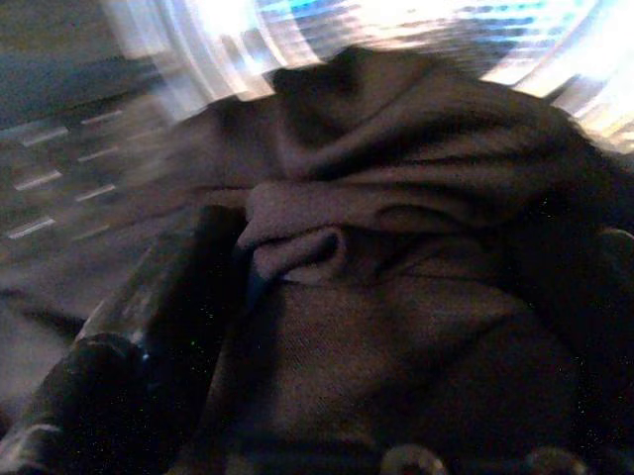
Which has more distance from the camera: the spot at 224,136 or the spot at 338,306?
(1) the spot at 338,306
(2) the spot at 224,136
(2) the spot at 224,136

depth from camera for the spot at 452,242
(1) 4 cm
(2) 8 cm
(2) 8 cm

I'd like the distance from the camera to the spot at 141,285.
(1) 13 cm
(2) 6 cm
(2) 6 cm

Would the spot at 221,222 be more than 11 cm from the camera in this shot?
(1) Yes
(2) No
(2) No

